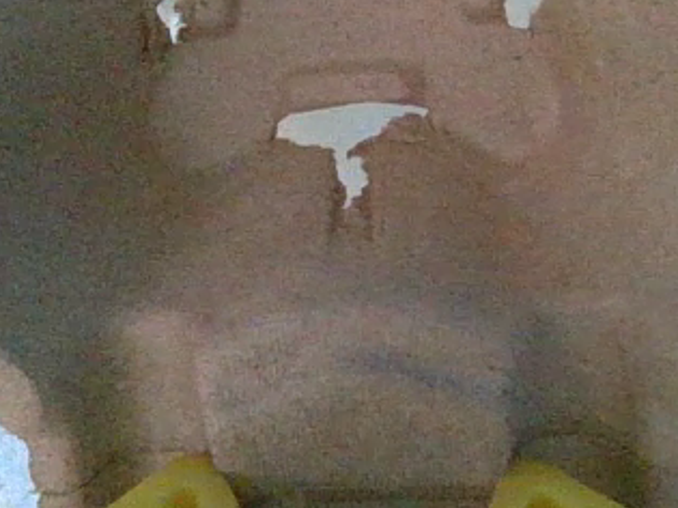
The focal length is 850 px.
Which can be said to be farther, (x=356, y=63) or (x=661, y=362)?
(x=356, y=63)

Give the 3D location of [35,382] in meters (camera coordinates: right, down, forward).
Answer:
(-0.032, 0.013, 0.089)

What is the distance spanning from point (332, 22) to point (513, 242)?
0.130 feet

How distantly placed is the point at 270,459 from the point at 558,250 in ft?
0.134

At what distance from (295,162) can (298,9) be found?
21 millimetres

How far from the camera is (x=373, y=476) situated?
0.296 ft

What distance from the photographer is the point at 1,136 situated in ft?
0.293

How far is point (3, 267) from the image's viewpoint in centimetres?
9.0

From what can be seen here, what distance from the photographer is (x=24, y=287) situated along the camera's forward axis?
9.2cm

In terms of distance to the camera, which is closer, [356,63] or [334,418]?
[334,418]

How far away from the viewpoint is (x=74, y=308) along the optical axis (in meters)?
0.095

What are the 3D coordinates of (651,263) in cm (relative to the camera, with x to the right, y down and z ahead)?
(3.5, 0.1, 9.3)

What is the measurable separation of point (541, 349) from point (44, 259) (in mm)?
56

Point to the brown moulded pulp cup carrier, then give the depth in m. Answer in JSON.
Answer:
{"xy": [356, 108], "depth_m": 0.117}

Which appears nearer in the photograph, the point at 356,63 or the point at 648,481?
the point at 648,481

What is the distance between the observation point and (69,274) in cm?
9.6

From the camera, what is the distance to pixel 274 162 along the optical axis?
0.113m

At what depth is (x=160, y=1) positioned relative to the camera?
110 millimetres
